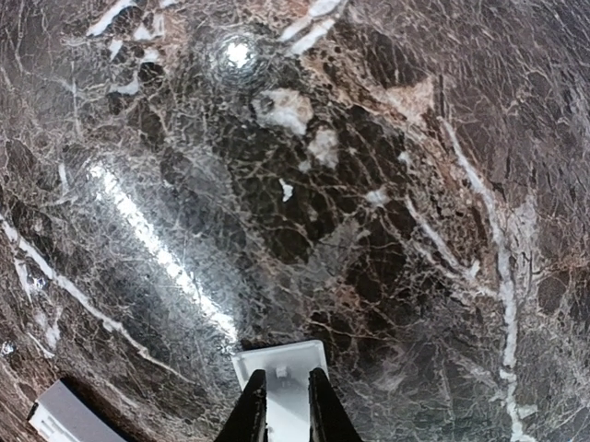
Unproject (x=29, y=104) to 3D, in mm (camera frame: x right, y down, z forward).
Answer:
(-103, -47, 91)

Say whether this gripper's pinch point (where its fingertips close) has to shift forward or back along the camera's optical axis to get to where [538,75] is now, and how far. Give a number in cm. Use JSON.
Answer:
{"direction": "back", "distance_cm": 2.1}

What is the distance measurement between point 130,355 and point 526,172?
153 millimetres

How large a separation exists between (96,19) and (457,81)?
12.2 centimetres

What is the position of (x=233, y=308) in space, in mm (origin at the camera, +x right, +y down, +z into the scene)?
(-16, 27, 95)

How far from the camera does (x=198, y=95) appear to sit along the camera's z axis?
0.09 meters

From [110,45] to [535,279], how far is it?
0.17 metres

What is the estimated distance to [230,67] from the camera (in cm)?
8.3

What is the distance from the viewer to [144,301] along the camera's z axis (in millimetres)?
99

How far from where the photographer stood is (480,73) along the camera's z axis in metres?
0.07

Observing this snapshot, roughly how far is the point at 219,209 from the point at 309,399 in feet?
0.20

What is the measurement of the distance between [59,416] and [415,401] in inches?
5.74

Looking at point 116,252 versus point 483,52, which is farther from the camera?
point 116,252

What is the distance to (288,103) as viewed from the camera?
0.08 meters

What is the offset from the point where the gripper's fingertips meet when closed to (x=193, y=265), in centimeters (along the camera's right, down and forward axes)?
(-2.9, -3.8, 0.1)

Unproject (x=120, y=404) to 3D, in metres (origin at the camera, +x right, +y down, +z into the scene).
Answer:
(-0.074, 0.081, 0.111)

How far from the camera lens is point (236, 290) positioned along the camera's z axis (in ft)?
0.31

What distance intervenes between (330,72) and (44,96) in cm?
10.5

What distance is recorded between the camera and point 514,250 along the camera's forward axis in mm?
83

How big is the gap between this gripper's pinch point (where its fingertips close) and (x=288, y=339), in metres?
0.01

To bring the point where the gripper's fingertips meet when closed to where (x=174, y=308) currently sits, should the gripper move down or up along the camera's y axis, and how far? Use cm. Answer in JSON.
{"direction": "up", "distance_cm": 2.3}

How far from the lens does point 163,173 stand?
90 millimetres

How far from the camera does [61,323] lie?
0.348 ft
